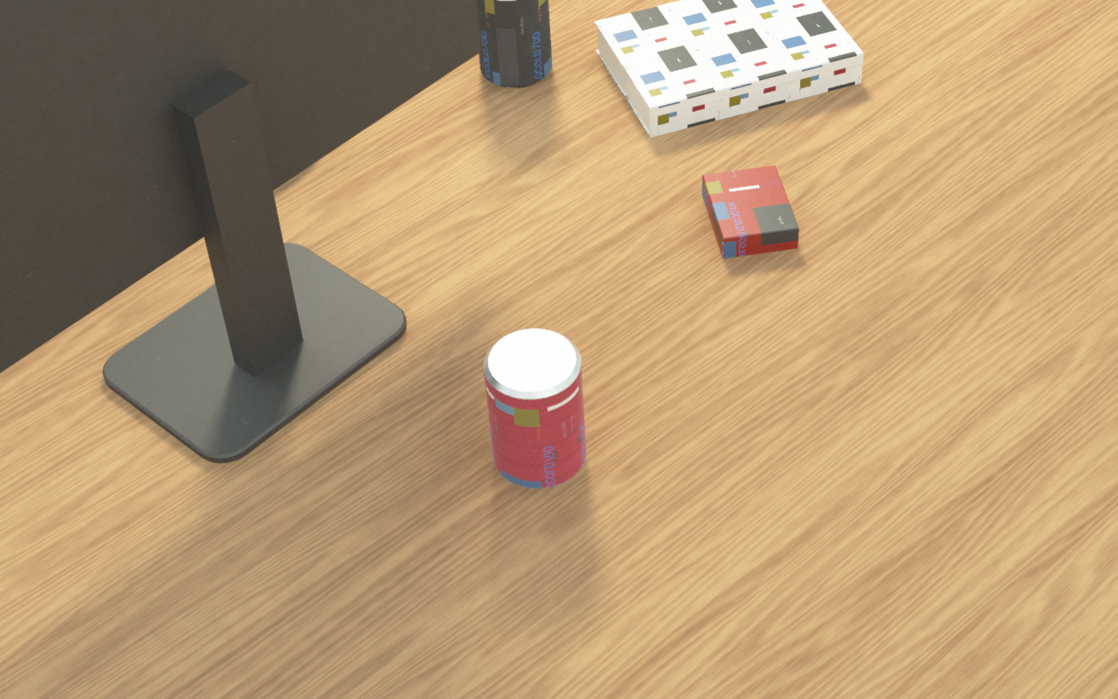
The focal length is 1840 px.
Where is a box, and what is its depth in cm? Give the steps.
Location: (749, 211)
Edges: (709, 217), (790, 206)
Size in the image = √((790 - 709)² + (217 - 206)²) = 82 px
True size ≈ 7.2 cm
Depth = focal length × true size / size in the image = 1840 × 7.2 / 82 = 161.6 cm
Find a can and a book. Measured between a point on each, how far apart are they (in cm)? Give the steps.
Can: at (535, 408), depth ≈ 137.1 cm
Book: at (724, 58), depth ≈ 176.7 cm
Gap across the image ≈ 36.8 cm
Depth gap = 176.7 - 137.1 = 39.6 cm
Straight-line distance = √(gap across the image² + depth gap²) = √(36.8² + 39.6²) = 54.1 cm
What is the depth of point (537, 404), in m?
1.368
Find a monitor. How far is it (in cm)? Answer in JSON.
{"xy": [191, 161], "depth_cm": 137.9}
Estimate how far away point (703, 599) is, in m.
1.358
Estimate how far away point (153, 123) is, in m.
1.346
